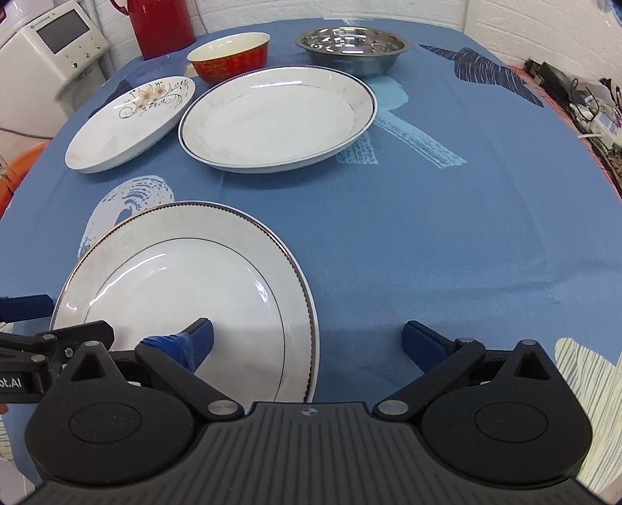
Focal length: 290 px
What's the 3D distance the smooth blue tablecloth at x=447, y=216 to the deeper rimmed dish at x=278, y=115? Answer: Looks like 182 mm.
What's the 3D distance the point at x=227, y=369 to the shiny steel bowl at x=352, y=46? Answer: Looks like 408 mm.
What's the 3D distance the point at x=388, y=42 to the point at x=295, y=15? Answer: Looks like 393 mm.
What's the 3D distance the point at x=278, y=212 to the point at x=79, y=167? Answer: Looks like 227 mm.
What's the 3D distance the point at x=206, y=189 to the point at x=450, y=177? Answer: Looks like 201 mm.
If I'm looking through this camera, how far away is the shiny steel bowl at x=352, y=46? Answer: Looks like 327 mm.
